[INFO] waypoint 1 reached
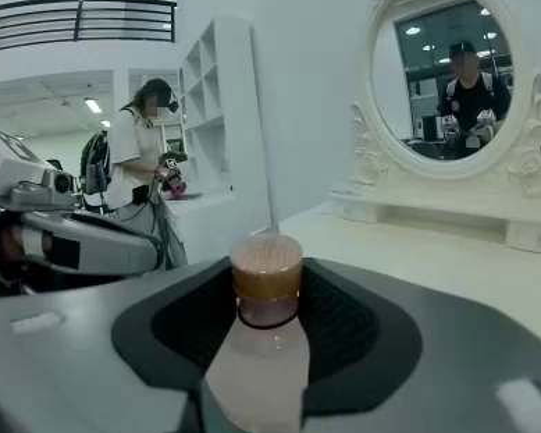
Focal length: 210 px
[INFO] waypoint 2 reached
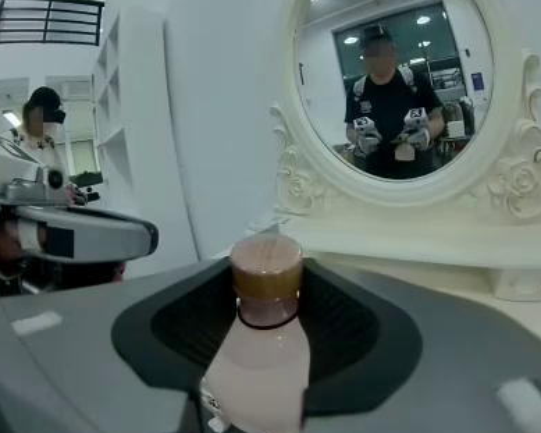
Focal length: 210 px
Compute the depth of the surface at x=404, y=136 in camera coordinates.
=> Close to 387 mm.
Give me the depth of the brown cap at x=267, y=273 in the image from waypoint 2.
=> Approximately 88 mm.
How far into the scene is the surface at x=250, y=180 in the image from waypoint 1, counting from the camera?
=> That's 1278 mm.
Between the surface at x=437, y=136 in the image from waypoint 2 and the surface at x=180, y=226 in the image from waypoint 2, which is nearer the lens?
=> That's the surface at x=437, y=136 in the image from waypoint 2.
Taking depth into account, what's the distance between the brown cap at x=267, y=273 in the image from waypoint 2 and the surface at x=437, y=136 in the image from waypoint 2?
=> About 464 mm, straight-line.
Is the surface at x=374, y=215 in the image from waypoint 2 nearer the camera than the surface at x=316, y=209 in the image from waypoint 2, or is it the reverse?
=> The surface at x=374, y=215 in the image from waypoint 2 is the nearer one.
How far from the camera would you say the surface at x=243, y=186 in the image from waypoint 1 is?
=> 1257 mm from the camera.
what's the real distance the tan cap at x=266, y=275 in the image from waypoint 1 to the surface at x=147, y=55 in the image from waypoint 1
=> Roughly 3704 mm.
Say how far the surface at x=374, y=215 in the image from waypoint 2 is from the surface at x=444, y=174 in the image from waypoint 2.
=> That's roughly 174 mm.
